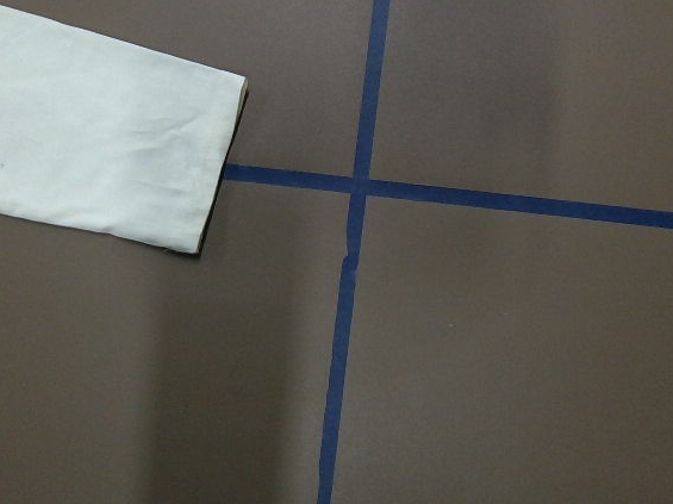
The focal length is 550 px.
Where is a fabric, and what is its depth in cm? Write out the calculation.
Position in the image: (99, 134)
Edge pixels: (51, 223), (105, 37)
Size in the image = sqrt((105 - 51)**2 + (223 - 37)**2) = 194 px
True size ~ 12.3 cm
Distance = focal length * true size / size in the image = 550 * 12.3 / 194 = 34.9 cm
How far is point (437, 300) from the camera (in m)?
0.343
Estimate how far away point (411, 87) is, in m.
0.341
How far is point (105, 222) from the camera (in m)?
0.349
